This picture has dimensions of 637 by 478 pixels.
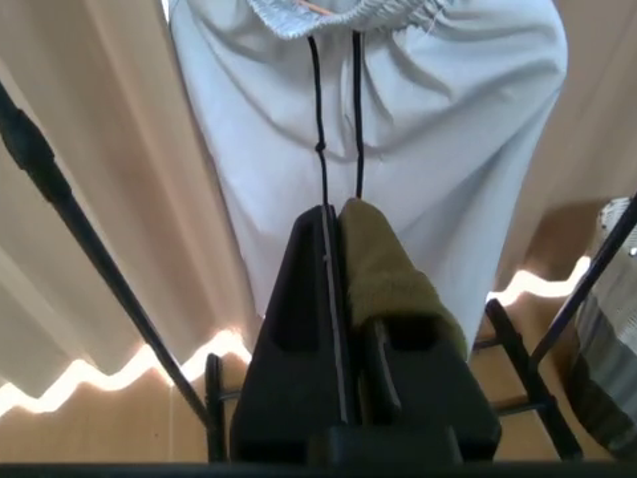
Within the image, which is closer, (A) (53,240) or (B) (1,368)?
(A) (53,240)

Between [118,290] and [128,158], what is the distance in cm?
19.5

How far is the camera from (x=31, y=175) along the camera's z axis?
40.4cm

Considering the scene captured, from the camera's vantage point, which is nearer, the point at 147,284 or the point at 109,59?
the point at 109,59

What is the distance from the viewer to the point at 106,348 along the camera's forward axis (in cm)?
95.1

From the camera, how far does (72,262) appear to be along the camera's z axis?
0.726m

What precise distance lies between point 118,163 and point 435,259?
0.463 m

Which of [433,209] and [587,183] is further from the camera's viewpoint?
[587,183]

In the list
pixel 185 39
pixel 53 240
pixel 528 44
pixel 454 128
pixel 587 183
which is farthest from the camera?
pixel 587 183

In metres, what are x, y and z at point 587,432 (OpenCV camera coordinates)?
(0.602, 0.434, 0.979)

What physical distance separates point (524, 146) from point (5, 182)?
65.2cm

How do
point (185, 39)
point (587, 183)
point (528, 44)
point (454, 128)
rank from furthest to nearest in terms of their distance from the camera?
point (587, 183), point (185, 39), point (454, 128), point (528, 44)

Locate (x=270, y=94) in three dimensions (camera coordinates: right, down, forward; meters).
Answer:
(-0.053, -0.157, 0.470)

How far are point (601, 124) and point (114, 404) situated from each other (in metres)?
1.179

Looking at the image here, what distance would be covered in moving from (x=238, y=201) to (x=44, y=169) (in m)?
0.222

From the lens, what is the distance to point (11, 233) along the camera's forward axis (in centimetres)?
66.7

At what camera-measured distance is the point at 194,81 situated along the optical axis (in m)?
0.511

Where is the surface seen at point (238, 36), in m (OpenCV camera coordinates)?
(-0.083, -0.207, 0.438)

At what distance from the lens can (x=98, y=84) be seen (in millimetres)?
533

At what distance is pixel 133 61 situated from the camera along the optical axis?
53.6cm

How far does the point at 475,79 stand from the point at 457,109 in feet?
0.096

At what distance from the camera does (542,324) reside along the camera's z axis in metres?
1.107

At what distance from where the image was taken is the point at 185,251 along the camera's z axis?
30.95 inches
